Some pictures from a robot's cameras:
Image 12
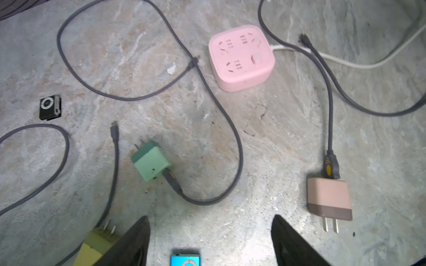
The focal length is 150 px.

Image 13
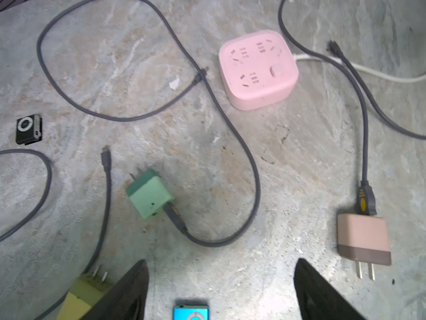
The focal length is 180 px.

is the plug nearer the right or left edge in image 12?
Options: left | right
right
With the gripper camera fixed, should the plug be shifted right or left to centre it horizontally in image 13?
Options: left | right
left
